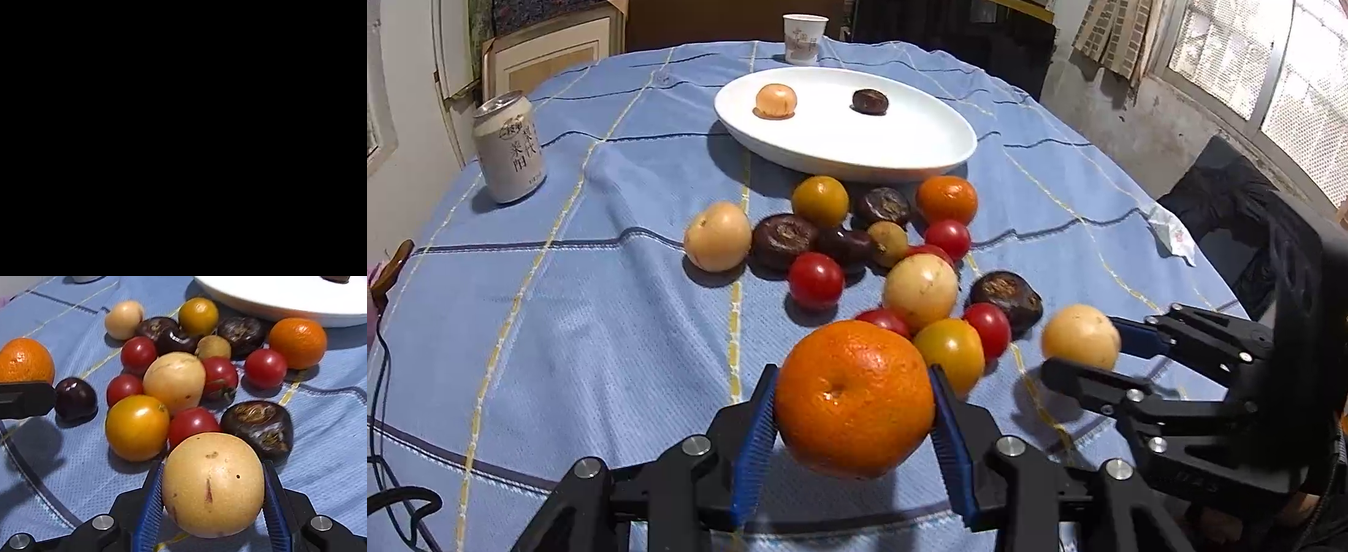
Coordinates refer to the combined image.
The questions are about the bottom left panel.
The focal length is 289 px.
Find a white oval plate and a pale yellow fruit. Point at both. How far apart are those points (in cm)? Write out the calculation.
White oval plate: at (366, 297), depth ≈ 30.5 cm
Pale yellow fruit: at (213, 484), depth ≈ 9.5 cm
Offset across the image ≈ 24.2 cm
Depth offset = 30.5 - 9.5 = 21.0 cm
Total distance = sqrt(offset across the image^2 + depth offset^2) = sqrt(24.2^2 + 21.0^2) = 32.0 cm
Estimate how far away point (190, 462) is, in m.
0.10
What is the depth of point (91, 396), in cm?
19.2
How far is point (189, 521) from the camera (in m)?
0.10
